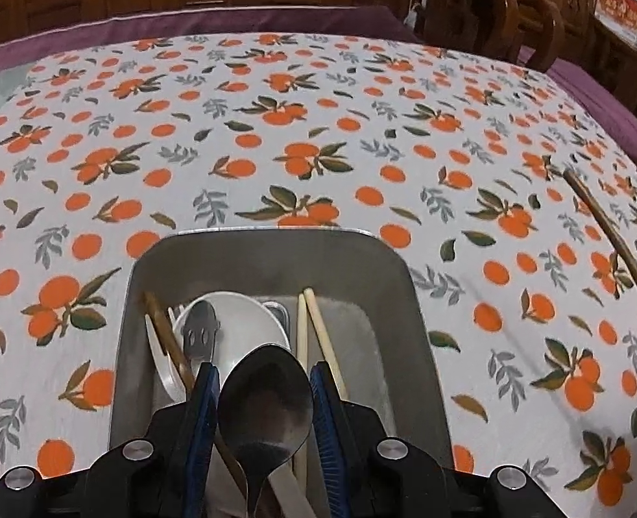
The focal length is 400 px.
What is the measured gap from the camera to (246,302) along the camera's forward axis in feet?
0.593

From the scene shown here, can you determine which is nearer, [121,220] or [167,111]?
[121,220]

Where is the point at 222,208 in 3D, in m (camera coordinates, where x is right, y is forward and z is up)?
(-0.064, 0.263, 0.035)

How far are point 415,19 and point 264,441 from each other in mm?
1120

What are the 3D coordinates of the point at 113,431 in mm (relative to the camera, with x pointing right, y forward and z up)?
(-69, 114, -59)

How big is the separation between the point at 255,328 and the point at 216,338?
1.8cm

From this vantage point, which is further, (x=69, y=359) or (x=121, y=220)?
(x=121, y=220)

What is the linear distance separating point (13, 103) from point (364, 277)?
0.446 meters

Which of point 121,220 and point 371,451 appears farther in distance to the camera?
point 121,220

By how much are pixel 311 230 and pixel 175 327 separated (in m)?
0.076

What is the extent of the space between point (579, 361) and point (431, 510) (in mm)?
225

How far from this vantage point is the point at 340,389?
188 millimetres

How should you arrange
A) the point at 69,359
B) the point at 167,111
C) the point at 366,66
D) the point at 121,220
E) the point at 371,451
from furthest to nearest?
the point at 366,66 → the point at 167,111 → the point at 121,220 → the point at 69,359 → the point at 371,451

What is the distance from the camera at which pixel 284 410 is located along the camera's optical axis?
0.356 ft

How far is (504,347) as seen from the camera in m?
0.222

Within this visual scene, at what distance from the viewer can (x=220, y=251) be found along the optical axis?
0.601 feet

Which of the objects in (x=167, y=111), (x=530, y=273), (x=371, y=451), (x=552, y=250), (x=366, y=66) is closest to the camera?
(x=371, y=451)

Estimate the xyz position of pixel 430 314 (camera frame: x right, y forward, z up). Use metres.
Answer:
(0.067, 0.231, -0.032)

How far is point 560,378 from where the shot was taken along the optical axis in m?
0.213

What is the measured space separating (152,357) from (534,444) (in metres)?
0.211

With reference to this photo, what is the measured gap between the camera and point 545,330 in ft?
0.771

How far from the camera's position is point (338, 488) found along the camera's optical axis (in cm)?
7.5

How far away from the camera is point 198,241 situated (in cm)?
17.5
